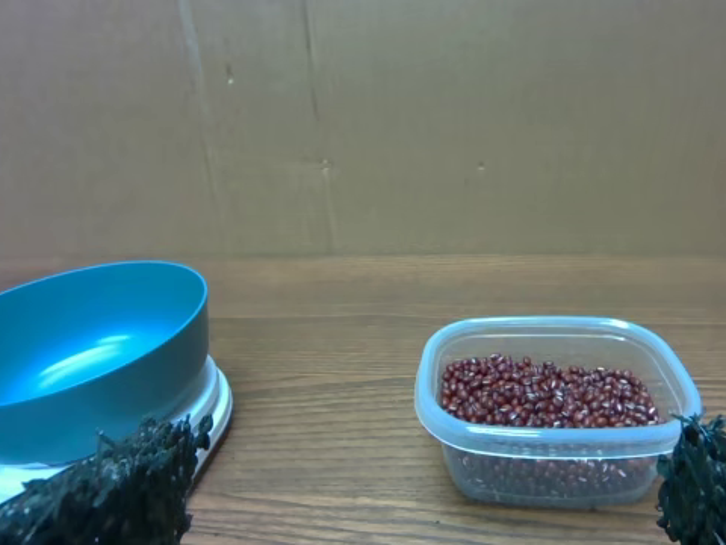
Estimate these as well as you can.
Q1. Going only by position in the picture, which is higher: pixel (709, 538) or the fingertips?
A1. the fingertips

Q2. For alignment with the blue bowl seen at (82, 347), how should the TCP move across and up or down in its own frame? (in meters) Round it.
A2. 0.27 to the left; 0.14 down

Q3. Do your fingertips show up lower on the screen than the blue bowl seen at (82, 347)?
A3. yes

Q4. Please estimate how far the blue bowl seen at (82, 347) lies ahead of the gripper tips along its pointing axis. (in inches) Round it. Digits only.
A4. 9

